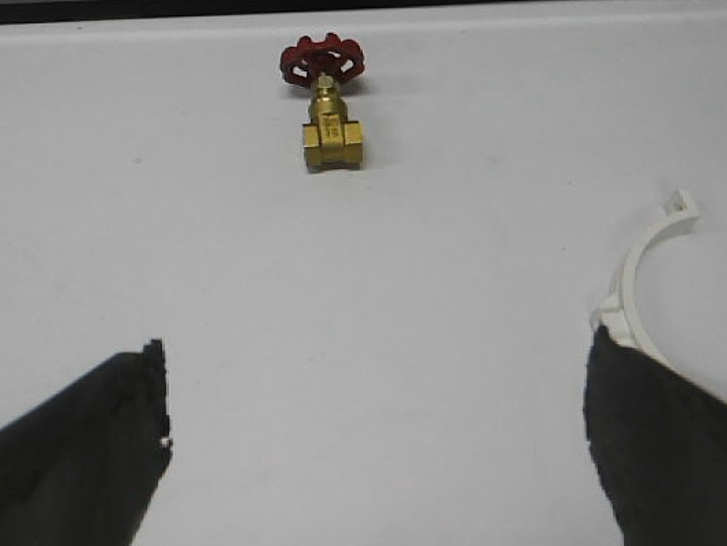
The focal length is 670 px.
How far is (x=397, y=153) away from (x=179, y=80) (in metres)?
0.150

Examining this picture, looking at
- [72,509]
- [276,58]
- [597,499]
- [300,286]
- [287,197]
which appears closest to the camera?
[72,509]

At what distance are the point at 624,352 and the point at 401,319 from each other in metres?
0.260

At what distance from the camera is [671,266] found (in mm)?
382

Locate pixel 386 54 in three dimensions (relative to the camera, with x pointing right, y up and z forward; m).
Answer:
(0.016, 0.148, 0.450)

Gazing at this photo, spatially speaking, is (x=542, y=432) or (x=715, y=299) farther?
(x=715, y=299)

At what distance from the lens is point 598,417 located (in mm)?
110

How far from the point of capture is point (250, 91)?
0.430 metres

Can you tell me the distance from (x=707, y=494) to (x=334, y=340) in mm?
280

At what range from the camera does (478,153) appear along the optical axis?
1.363 ft

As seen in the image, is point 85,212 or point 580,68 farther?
point 580,68

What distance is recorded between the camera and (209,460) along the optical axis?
12.79 inches

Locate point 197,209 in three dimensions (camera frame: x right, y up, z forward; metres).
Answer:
(-0.096, 0.036, 0.388)

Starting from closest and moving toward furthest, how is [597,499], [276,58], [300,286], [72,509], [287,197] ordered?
[72,509] → [597,499] → [300,286] → [287,197] → [276,58]

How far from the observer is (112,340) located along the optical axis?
35.0 cm

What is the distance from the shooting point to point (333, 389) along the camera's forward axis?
0.343 m

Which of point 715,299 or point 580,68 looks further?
point 580,68

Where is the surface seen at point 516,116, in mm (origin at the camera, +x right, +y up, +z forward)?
(98, 101, 430)

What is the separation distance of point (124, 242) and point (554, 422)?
9.75 inches

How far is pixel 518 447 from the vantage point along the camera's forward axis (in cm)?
33.2

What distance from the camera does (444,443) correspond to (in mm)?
333

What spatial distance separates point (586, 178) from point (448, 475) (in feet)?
0.654

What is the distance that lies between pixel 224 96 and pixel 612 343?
36.5 centimetres
